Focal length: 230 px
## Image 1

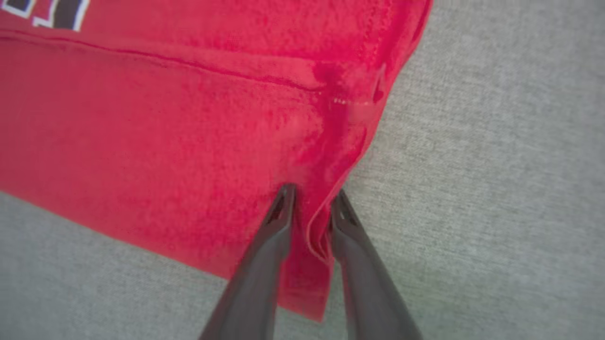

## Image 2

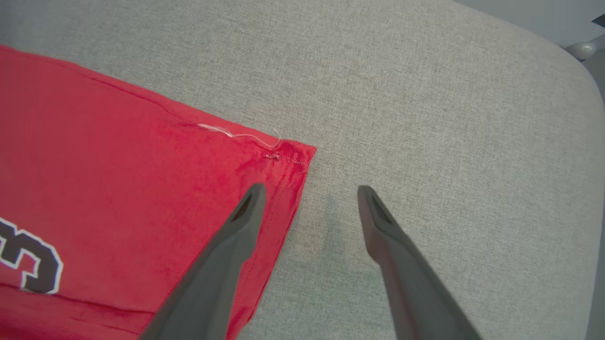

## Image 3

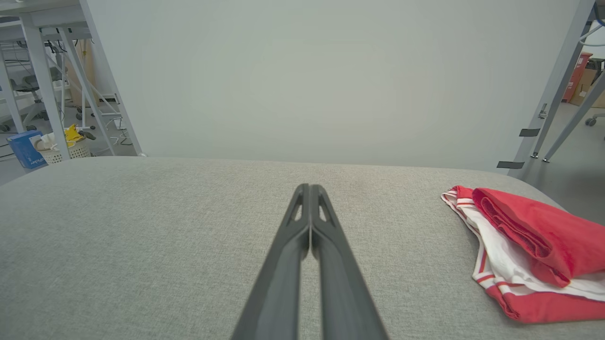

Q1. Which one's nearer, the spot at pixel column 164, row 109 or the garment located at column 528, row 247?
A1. Between the spot at pixel column 164, row 109 and the garment located at column 528, row 247, the one that comes first in depth is the garment located at column 528, row 247.

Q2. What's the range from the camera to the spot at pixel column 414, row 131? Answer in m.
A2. The spot at pixel column 414, row 131 appears at a camera distance of 0.609 m.

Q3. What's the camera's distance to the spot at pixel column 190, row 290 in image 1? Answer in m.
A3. The camera depth at the spot at pixel column 190, row 290 in image 1 is 0.108 m.

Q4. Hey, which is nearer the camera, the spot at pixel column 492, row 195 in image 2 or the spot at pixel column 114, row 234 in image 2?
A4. Of the spot at pixel column 492, row 195 in image 2 and the spot at pixel column 114, row 234 in image 2, the shallower in depth is the spot at pixel column 114, row 234 in image 2.

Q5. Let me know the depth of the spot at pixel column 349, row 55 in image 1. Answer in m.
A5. In camera coordinates, the spot at pixel column 349, row 55 in image 1 has a depth of 0.089 m.

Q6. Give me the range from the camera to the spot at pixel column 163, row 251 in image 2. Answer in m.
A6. The distance between the camera and the spot at pixel column 163, row 251 in image 2 comes out to 0.163 m.

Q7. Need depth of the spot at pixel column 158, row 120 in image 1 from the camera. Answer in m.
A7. The distance from the camera to the spot at pixel column 158, row 120 in image 1 is 0.099 m.

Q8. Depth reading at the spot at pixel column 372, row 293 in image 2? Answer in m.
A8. The camera depth at the spot at pixel column 372, row 293 in image 2 is 0.174 m.

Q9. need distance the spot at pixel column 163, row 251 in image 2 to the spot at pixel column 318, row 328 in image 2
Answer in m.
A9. In the real scene, the spot at pixel column 163, row 251 in image 2 and the spot at pixel column 318, row 328 in image 2 are separated by 0.125 m, point to point.

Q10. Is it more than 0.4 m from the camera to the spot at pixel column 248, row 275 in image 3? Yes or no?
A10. no

